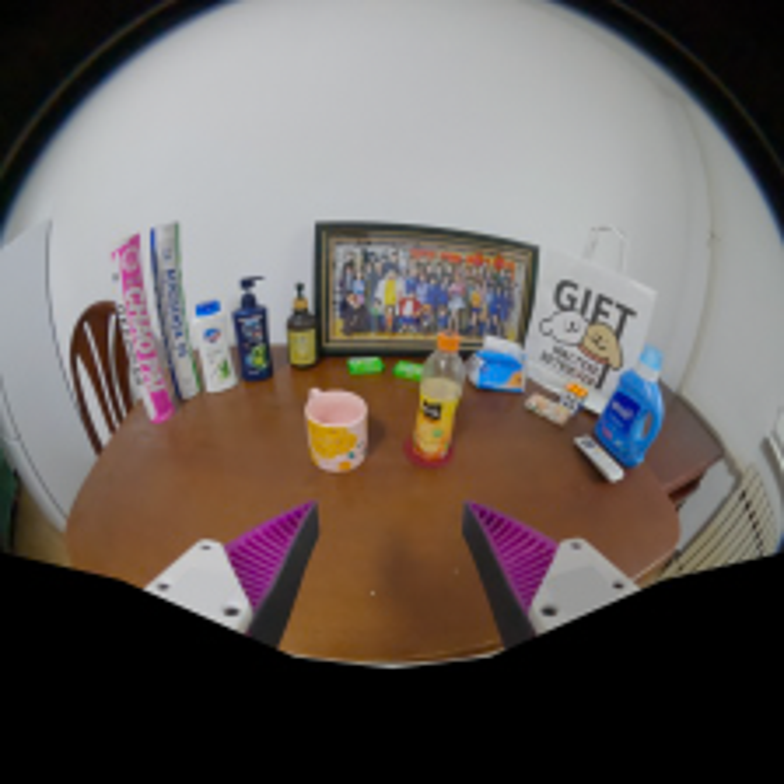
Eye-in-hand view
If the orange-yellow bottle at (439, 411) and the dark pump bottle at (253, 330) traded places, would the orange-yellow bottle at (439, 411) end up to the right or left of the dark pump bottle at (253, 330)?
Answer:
left
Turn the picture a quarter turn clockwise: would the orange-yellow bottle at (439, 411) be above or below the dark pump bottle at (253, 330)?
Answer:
below
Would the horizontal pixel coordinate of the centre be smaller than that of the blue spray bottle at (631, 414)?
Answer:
yes
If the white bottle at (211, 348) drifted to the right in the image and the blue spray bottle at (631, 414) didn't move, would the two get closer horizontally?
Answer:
yes
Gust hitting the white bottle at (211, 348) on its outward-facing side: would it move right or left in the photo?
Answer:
right
